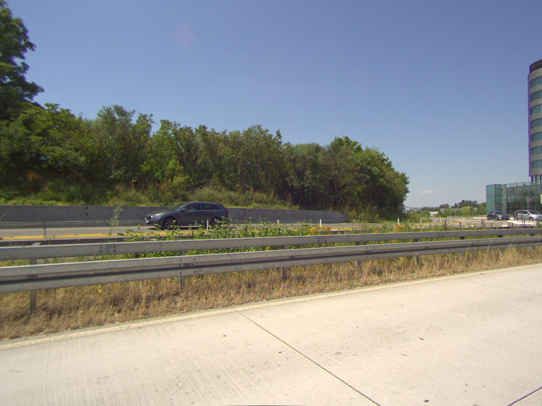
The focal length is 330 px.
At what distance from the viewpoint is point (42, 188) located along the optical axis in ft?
58.5

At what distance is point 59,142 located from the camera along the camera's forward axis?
61.5ft

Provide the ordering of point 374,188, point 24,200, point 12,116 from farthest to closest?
point 374,188, point 12,116, point 24,200

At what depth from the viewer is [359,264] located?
7454mm

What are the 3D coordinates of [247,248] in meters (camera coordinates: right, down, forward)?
(-0.47, 0.90, 6.79)

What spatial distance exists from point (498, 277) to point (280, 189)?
76.8 feet

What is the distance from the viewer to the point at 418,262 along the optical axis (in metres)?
8.30

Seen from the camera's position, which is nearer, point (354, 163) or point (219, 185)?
point (219, 185)

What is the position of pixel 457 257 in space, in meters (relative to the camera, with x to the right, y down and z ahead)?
(4.98, 1.40, 8.96)

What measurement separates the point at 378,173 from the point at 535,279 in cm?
3833

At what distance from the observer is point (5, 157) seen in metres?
18.0

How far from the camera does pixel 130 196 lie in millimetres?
20147

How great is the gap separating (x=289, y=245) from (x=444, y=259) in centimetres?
440

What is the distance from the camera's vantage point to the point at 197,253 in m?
6.53

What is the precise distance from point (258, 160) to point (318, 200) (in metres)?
7.26

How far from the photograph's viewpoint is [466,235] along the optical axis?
10662 mm

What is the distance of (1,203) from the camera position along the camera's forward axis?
1595 centimetres

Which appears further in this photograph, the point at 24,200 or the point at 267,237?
the point at 24,200

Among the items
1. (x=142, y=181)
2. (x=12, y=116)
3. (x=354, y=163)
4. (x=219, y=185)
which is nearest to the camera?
(x=12, y=116)

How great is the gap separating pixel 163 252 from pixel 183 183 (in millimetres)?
17816

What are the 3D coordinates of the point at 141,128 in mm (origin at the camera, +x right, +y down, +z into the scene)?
(-8877, -4942, 22857)

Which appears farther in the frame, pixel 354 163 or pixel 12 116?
pixel 354 163

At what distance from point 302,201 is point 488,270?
71.1ft
